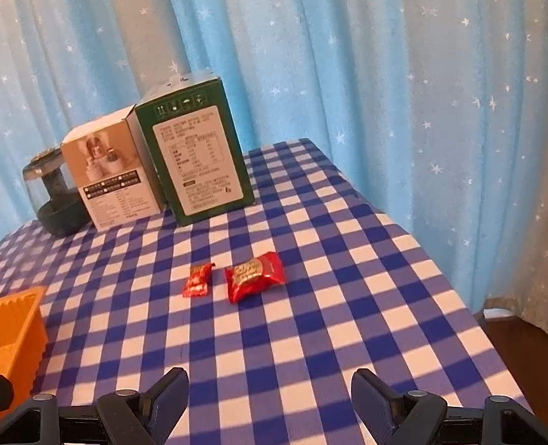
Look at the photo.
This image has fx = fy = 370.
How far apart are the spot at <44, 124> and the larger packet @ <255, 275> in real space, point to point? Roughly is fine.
816 mm
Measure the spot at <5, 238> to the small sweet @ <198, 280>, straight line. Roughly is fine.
677 mm
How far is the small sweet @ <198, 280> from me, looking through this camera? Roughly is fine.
431 mm
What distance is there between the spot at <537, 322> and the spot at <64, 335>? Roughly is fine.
1364 mm
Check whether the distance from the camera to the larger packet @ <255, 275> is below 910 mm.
Yes
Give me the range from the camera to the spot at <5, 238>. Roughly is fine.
771 mm
